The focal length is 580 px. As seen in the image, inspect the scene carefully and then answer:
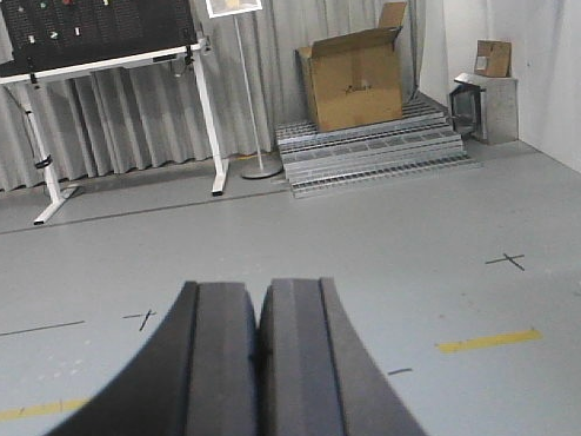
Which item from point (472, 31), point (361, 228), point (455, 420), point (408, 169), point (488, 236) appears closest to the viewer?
point (455, 420)

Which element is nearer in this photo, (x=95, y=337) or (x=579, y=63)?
(x=95, y=337)

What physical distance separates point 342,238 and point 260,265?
374 mm

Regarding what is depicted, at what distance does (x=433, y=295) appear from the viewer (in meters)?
1.959

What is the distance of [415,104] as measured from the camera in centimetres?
361.5

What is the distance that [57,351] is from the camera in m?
1.957

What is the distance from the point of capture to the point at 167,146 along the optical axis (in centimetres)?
382.5

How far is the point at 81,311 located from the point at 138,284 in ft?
0.788

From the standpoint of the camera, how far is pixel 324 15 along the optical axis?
3.680 m

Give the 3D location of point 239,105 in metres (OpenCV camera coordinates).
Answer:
(-0.334, -0.738, 3.767)

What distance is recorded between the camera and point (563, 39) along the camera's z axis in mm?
2652

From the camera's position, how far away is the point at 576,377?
1.515 metres

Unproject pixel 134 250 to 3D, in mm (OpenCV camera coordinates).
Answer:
(-720, 150, 2677)

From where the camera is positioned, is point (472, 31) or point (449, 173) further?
point (472, 31)

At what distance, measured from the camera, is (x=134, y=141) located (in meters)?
3.786

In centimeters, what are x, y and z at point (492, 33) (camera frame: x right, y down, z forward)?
(119.2, -109.3, 346.5)

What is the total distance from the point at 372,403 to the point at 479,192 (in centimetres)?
276.1

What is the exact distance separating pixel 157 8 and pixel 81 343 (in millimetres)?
1761

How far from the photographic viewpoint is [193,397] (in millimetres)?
87

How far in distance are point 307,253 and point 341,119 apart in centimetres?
118.1

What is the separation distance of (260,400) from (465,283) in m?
2.003

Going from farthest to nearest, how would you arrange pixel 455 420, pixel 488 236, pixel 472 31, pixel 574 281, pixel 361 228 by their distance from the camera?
1. pixel 472 31
2. pixel 361 228
3. pixel 488 236
4. pixel 574 281
5. pixel 455 420

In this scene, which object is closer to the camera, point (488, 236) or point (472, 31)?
point (488, 236)
